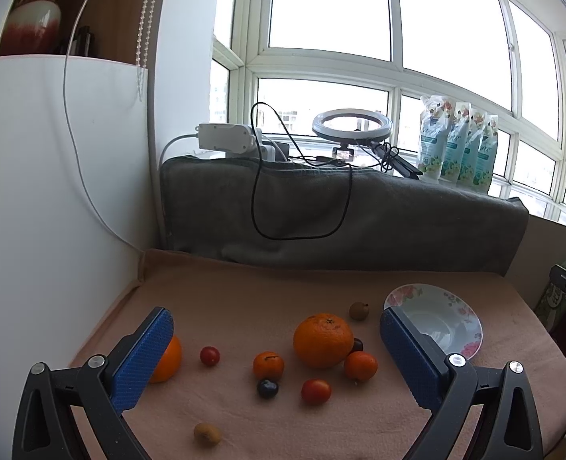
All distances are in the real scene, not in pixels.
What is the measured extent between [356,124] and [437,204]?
19.15 inches

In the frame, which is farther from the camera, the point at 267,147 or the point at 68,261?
the point at 267,147

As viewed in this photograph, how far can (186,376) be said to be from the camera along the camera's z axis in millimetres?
239

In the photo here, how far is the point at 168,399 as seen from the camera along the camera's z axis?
0.667ft

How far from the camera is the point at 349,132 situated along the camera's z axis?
0.604 meters

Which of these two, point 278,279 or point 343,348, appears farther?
point 278,279

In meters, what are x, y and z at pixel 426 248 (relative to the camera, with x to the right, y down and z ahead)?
(0.278, 0.034, 0.416)

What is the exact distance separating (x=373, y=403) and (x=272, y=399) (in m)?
0.117

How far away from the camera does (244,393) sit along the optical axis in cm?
23.0

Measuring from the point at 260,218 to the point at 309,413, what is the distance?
0.993 ft

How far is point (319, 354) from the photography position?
25.3cm

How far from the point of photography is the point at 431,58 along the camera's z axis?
0.850 metres

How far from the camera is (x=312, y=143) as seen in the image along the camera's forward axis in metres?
1.077

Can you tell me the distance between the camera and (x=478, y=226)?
390mm

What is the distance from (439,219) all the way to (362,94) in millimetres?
879

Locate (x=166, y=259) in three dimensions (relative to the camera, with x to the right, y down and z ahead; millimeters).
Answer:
(-214, 53, 414)

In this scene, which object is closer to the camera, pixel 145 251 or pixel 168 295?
pixel 168 295
